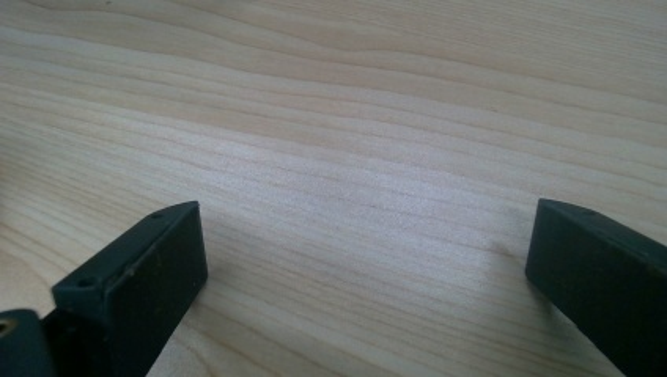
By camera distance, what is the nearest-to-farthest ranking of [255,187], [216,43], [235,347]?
1. [235,347]
2. [255,187]
3. [216,43]

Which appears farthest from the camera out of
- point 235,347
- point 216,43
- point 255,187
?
point 216,43

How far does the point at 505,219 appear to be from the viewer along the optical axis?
9.8cm

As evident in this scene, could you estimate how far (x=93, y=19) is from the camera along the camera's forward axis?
143mm

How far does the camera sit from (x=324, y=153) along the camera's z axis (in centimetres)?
11.0

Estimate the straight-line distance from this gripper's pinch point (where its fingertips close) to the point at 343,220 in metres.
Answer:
0.014

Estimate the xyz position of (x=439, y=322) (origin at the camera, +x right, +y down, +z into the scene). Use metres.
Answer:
(0.027, 0.034, 0.086)

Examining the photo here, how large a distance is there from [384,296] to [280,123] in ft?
0.214

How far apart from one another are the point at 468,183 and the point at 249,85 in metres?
0.083

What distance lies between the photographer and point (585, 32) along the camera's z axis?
134 millimetres

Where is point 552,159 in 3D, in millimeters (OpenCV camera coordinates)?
(69, -10, 106)

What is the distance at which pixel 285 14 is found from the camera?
0.474ft

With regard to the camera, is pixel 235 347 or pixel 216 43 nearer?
pixel 235 347

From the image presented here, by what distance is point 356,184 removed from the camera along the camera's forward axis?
0.345 ft

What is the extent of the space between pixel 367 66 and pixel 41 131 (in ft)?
0.380

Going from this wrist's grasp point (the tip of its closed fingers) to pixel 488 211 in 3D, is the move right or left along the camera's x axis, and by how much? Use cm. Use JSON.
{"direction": "right", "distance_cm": 3.7}

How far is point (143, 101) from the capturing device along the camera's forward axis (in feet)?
0.400

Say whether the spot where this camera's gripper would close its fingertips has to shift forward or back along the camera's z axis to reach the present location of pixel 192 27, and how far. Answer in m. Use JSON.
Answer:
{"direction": "forward", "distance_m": 0.029}

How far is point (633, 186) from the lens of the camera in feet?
0.334

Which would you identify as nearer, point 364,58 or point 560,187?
point 560,187

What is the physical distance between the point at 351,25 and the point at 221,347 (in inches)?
4.92

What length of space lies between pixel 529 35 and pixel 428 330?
120 millimetres

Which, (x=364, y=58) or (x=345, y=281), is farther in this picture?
(x=364, y=58)

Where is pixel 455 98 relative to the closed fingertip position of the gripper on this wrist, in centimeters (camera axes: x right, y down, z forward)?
(3.4, -4.0, 0.6)

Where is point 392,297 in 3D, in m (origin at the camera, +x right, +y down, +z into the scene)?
(0.016, 0.028, 0.089)

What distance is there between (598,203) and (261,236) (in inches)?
3.87

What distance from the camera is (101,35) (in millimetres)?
139
